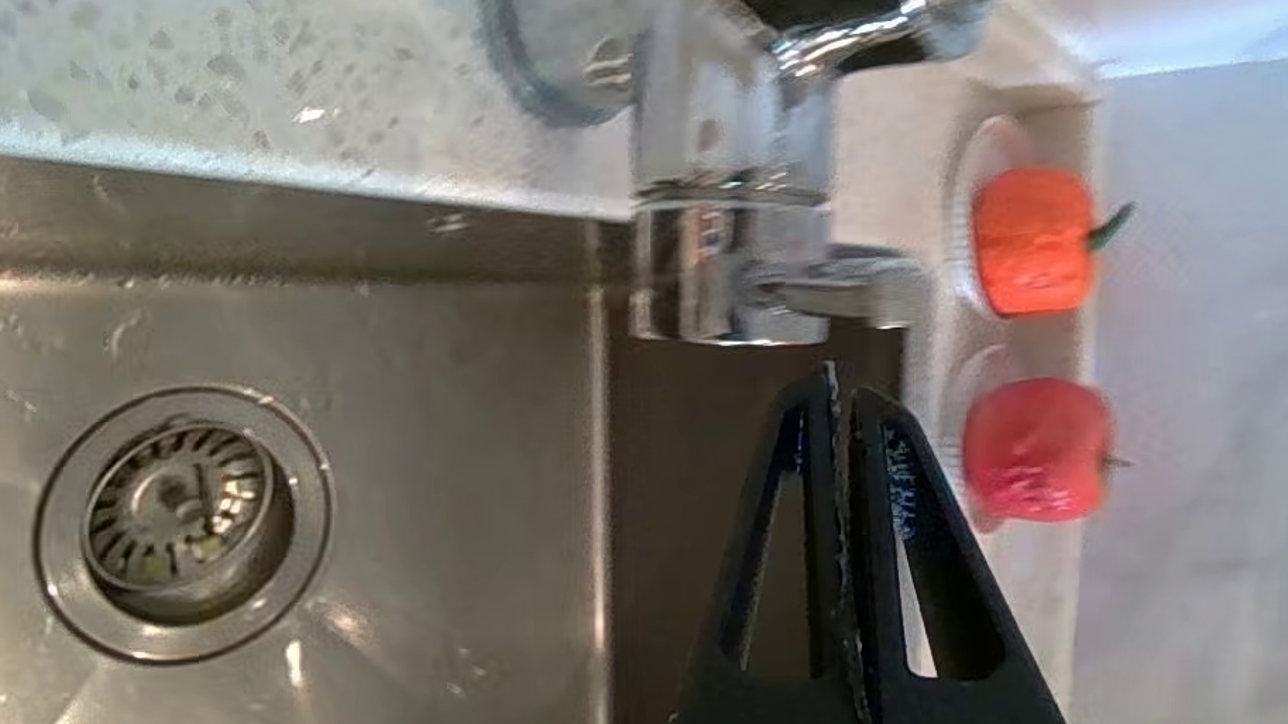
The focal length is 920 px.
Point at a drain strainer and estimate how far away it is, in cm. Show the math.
Position in the image: (185, 498)
Endpoints: (183, 391), (183, 659)
Size in pixels = 659 - 391 = 268 px
True size ≈ 11.4 cm
Depth = focal length · true size / size in pixels = 920 · 11.4 / 268 = 39.1 cm
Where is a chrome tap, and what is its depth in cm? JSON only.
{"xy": [713, 33], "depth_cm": 21.7}
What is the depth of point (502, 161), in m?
0.248
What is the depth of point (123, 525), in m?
0.364
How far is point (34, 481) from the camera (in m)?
0.337
